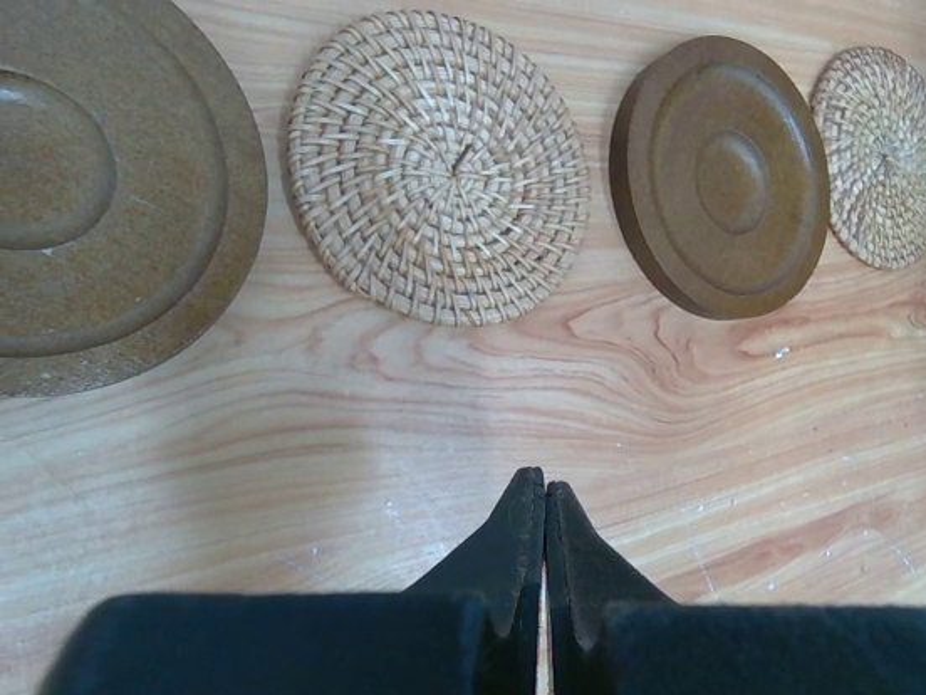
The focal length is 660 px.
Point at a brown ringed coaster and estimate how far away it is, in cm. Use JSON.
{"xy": [717, 167], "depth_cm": 25.8}
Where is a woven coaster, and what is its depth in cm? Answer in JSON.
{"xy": [442, 175], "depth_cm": 20.4}
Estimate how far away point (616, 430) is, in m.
0.244
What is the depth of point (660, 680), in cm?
3.2
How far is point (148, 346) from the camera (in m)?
0.162
